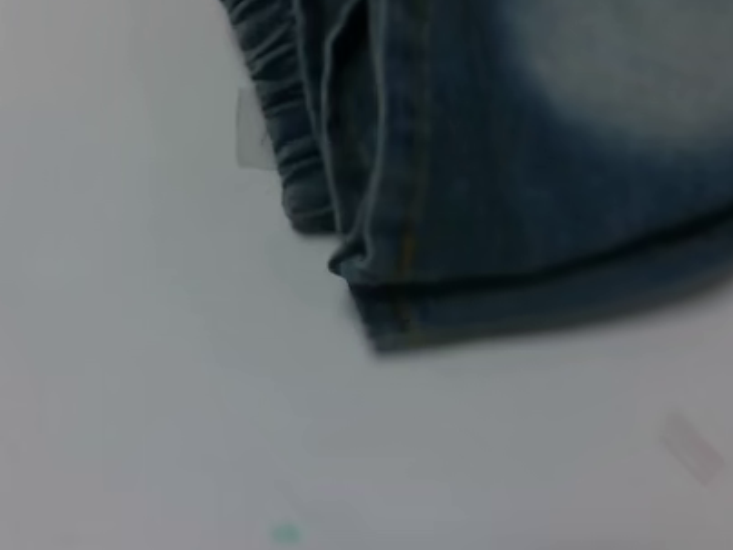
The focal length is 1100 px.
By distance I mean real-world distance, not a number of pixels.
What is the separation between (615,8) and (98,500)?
0.780 feet

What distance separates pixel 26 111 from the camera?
34.4 centimetres

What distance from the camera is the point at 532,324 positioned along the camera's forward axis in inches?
15.29

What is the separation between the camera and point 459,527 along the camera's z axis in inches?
14.11

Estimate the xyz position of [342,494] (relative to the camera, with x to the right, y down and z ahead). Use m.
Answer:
(-0.008, 0.068, 0.347)

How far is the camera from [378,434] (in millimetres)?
357

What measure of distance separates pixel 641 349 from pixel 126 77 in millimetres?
204

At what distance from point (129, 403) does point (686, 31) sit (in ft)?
0.760

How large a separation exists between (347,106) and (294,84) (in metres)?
0.025

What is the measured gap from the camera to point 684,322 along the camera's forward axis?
411 mm

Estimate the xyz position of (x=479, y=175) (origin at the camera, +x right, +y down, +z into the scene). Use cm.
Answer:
(3.4, -3.0, 33.5)

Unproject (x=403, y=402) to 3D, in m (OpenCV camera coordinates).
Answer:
(0.012, 0.041, 0.363)

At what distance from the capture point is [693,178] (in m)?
0.383

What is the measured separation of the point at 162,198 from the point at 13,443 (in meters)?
0.088

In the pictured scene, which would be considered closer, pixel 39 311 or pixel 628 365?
pixel 39 311

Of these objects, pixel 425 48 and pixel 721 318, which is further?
pixel 721 318

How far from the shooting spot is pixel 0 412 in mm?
317

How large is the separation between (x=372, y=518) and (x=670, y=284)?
14.3cm

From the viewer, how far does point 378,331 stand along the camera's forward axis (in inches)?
13.69

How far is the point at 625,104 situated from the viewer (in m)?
0.380

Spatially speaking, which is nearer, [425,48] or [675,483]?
[425,48]
